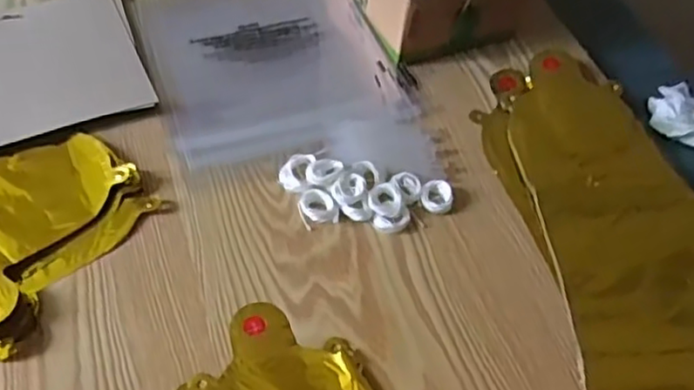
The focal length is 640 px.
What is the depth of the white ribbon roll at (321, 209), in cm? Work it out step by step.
Edge pixels: (298, 208), (339, 208)
Actual size ≈ 3.2 cm
Apparent size = 339 - 298 = 41 px
Distance = focal length × actual size / apparent size = 640 × 3.2 / 41 = 50.0 cm
